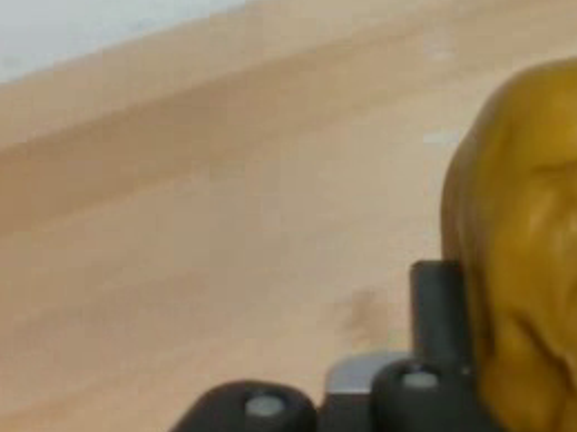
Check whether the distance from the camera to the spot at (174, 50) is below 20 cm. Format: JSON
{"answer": false}

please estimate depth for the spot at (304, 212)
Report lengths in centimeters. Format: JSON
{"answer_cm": 39.9}

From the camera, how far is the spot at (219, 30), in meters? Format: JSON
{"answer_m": 0.415}

